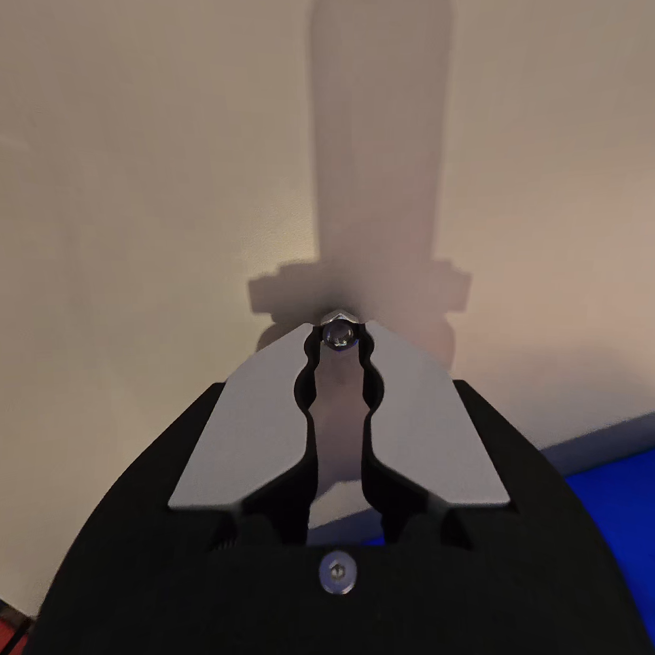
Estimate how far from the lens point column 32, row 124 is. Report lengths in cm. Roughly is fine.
That's 13cm.
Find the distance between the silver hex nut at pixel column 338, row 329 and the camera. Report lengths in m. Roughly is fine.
Roughly 0.14m.
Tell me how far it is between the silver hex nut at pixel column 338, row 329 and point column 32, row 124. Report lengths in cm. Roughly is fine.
~14cm
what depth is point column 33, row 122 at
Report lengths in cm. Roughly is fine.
Somewhere near 13cm.
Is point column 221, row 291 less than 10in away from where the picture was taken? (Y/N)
Y
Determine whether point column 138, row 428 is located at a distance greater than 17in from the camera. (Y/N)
N
